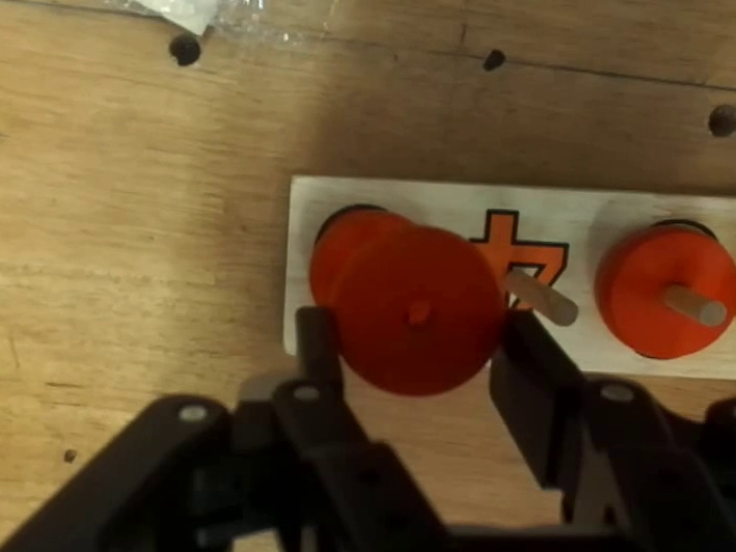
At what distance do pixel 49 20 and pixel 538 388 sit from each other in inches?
6.64

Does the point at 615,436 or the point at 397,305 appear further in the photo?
the point at 397,305

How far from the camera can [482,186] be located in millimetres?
231

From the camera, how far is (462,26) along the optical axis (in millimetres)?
222

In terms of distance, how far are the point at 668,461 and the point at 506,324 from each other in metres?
0.064

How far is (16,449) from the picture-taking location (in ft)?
0.773

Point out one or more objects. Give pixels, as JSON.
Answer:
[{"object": "bare peg", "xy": [540, 296]}]

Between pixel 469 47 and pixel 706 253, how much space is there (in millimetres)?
87

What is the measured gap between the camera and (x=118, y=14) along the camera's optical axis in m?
0.212

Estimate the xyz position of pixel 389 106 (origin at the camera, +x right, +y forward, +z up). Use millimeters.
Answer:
(6, 225, 50)

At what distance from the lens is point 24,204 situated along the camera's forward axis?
220 millimetres

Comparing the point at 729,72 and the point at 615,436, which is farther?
the point at 729,72

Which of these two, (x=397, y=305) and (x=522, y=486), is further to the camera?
(x=522, y=486)

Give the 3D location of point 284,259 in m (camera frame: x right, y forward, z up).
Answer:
(-0.026, 0.231, 0.005)

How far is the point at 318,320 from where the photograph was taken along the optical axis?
6.20 inches

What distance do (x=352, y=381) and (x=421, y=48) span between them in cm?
10.3

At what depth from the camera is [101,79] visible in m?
0.215

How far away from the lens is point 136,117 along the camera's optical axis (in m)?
0.219
